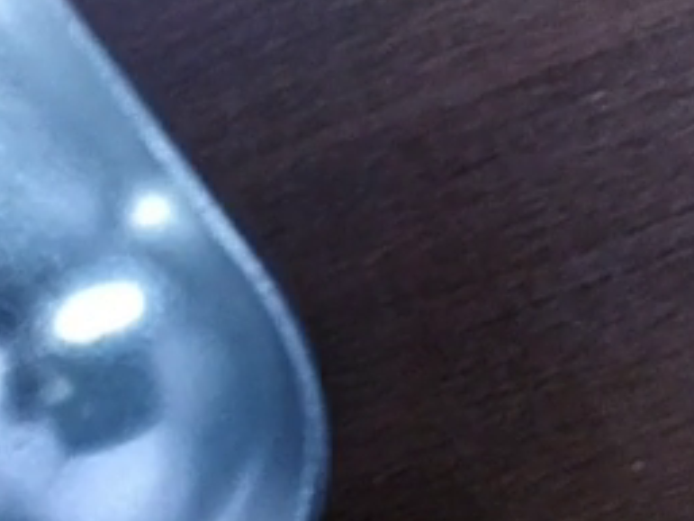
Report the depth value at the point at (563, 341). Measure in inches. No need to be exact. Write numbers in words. four inches
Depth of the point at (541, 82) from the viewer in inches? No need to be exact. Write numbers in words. four inches
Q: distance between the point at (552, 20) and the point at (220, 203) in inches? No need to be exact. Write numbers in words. two inches
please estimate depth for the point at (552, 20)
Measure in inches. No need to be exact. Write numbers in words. four inches
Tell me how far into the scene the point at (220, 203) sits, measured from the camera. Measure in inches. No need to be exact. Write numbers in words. four inches
